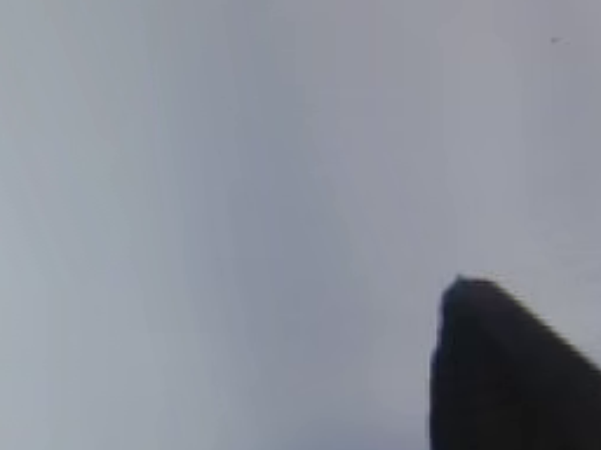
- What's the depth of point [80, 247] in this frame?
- About 344mm.
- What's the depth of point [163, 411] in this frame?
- About 352mm.
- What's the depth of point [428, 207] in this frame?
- About 366mm.
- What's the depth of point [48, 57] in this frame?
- About 339mm.
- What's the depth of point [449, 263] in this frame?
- About 369mm.
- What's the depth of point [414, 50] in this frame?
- About 364mm.
